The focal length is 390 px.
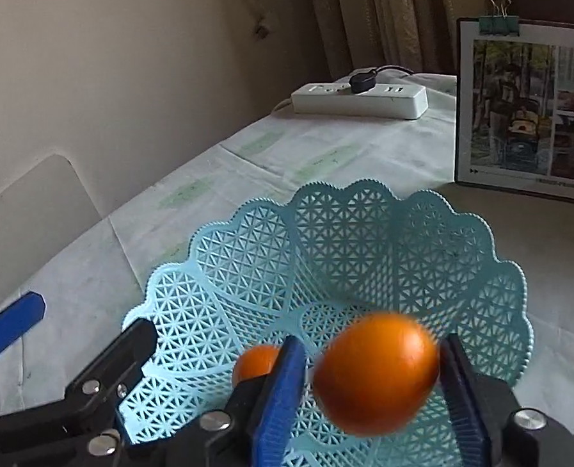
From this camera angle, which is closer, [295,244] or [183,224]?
[295,244]

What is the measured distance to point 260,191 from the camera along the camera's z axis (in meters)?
0.397

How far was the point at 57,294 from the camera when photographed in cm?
37.9

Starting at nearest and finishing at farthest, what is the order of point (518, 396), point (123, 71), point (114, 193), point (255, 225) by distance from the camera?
point (518, 396)
point (255, 225)
point (123, 71)
point (114, 193)

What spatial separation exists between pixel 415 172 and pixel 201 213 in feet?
0.711

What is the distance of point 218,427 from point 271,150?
41.5cm

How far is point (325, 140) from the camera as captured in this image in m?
0.444

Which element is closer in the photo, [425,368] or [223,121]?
[425,368]

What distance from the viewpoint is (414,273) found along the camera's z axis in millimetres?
233

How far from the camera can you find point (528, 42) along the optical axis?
23.3 cm

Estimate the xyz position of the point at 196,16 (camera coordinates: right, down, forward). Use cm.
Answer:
(-20.4, -43.0, 69.9)

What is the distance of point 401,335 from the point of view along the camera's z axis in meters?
0.098

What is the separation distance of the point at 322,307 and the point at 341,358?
15.8 centimetres

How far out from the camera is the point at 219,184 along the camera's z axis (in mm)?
437

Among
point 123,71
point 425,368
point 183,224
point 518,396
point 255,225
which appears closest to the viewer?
point 425,368

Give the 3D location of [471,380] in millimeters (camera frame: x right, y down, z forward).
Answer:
(43, 36, 82)

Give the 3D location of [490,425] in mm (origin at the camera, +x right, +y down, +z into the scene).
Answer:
(40, 40, 66)

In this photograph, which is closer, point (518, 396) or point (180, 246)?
point (518, 396)

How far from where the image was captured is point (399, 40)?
0.659 m

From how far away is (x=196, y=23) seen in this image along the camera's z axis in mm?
706

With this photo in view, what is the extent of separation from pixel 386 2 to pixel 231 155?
44.5 centimetres

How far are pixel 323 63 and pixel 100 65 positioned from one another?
51.0cm

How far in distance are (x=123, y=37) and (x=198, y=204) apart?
0.466m
